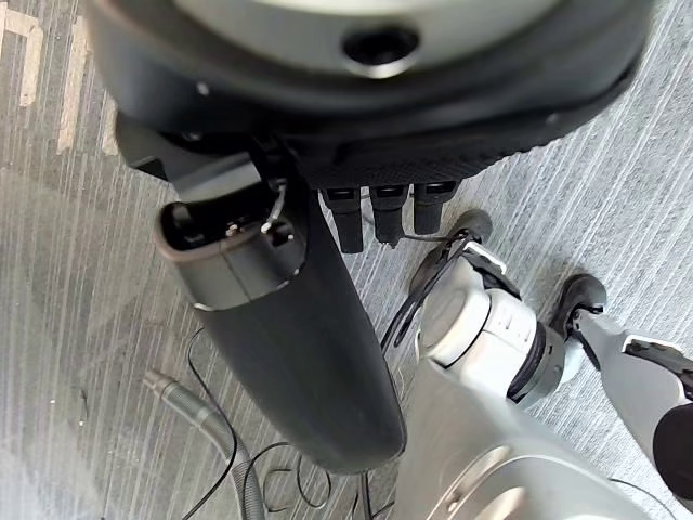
The distance between the lens and point x=395, y=291 is 25.7 in.
From the viewpoint of this photo, point x=38, y=124 is 29.5 in away.
Point x=641, y=389 lies at roughly 13.4 in from the camera.
